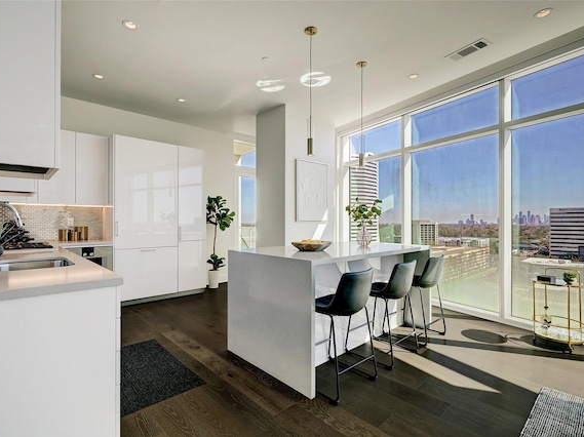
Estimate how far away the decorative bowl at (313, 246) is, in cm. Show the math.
Opposite edges: (291, 244), (331, 244)
True size ≈ 35.0 cm
Size in pixels = 331 - 291 = 40 px
Focal length ≈ 310 px
Depth = focal length · true size / size in pixels = 310 · 35.0 / 40 = 271.2 cm
